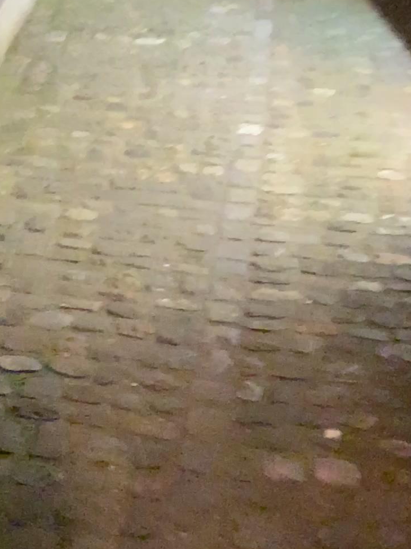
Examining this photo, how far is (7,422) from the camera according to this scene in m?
1.80

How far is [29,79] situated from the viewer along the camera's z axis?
3.43m

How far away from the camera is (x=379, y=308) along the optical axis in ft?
7.20

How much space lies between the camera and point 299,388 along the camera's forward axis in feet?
6.34

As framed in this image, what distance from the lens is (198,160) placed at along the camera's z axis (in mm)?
2894

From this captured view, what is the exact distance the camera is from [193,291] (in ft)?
7.33

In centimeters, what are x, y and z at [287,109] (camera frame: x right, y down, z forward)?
(30, -61, 329)

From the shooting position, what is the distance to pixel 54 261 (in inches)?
91.2

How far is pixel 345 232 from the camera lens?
2514mm

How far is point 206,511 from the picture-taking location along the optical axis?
1631 mm

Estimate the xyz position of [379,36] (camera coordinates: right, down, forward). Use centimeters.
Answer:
(81, -109, 407)

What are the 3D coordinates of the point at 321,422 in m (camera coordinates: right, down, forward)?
(0.24, 0.30, 1.84)
